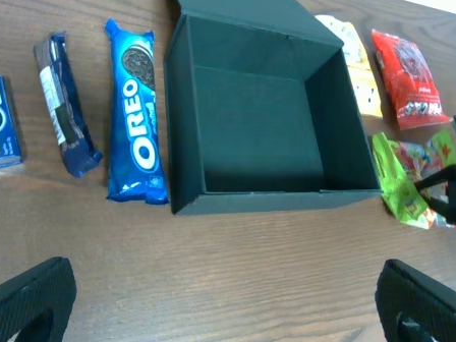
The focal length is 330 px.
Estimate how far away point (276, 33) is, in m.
0.358
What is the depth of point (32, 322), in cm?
7.8
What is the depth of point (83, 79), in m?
0.338
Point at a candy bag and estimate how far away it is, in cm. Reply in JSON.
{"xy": [407, 77], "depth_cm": 51.1}
